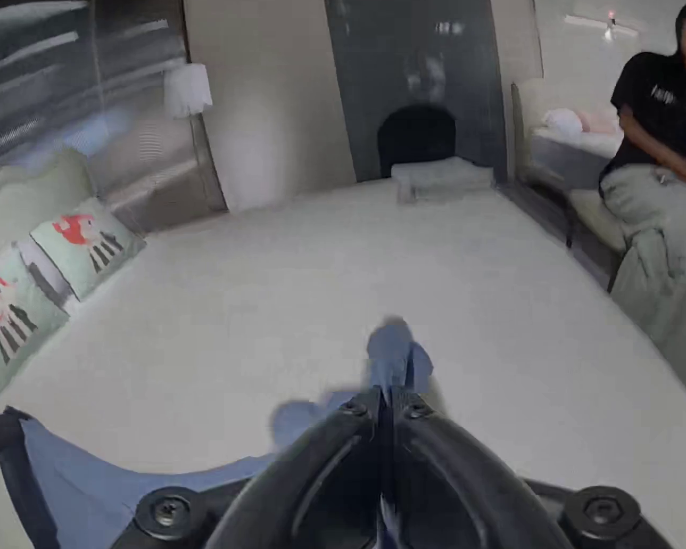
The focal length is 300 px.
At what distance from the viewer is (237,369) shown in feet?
1.386

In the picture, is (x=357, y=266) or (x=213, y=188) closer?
(x=357, y=266)

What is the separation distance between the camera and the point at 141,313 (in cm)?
65.7

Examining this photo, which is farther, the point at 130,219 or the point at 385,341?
the point at 130,219

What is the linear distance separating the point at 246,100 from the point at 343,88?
0.918m

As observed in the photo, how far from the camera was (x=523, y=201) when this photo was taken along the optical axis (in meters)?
2.082

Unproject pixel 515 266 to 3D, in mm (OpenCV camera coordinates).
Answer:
(303, -12, 472)

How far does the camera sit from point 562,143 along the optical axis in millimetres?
1573

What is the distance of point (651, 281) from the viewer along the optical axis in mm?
384

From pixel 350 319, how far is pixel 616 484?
1.331ft

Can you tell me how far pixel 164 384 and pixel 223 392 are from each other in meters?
0.129

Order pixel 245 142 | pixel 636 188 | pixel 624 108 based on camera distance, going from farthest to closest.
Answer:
pixel 245 142 → pixel 624 108 → pixel 636 188

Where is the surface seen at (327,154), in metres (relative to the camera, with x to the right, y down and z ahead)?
(-0.165, -1.090, 2.638)

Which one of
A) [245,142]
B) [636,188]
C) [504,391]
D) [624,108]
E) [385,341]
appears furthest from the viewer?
[245,142]

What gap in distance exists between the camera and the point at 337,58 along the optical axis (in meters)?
2.193

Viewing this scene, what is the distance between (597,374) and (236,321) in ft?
1.839

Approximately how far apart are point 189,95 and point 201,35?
1105 millimetres

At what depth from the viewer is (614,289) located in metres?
0.508

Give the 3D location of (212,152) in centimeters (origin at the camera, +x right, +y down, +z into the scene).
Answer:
(-135.3, -118.9, 272.7)

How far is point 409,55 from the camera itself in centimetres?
210.2

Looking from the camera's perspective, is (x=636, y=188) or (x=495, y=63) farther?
(x=495, y=63)

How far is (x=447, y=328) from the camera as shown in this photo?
39.3cm

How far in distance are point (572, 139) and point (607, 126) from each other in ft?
2.018
